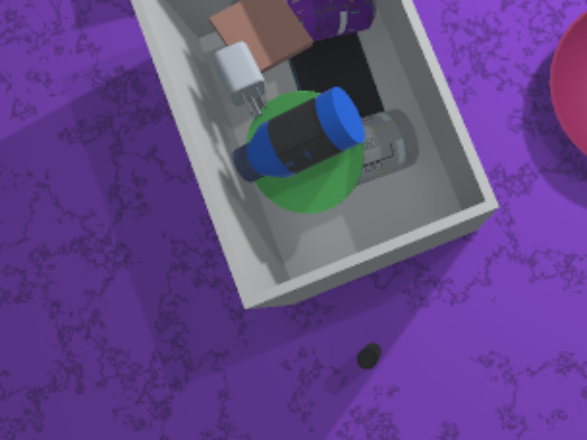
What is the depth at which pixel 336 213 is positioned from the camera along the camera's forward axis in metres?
0.82

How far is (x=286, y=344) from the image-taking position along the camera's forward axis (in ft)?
2.68

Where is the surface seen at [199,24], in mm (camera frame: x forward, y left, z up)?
(823, 93, 196)

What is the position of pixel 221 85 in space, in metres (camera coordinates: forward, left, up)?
(0.849, 0.074, 0.139)

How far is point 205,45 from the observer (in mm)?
855

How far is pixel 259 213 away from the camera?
0.80 meters

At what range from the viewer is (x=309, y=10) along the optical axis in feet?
2.43

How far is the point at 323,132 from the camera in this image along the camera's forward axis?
611 mm

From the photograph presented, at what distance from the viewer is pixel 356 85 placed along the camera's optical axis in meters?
0.79

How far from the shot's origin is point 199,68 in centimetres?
78.7
